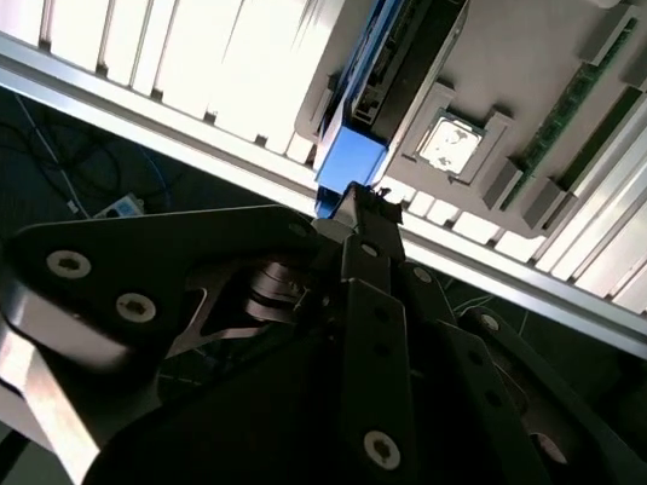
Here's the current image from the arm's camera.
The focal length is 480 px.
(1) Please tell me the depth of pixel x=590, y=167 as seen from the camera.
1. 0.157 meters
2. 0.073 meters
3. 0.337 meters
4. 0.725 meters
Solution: 3
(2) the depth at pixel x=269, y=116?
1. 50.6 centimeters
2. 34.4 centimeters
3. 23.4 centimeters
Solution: 2
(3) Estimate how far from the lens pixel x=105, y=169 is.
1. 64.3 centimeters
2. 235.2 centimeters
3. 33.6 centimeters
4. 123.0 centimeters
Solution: 4
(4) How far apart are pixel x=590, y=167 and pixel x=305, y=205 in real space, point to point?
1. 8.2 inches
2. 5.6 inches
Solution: 1
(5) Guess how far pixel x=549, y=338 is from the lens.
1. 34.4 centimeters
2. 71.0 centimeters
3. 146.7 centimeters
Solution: 3
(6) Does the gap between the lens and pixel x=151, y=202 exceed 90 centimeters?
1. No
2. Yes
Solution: 2
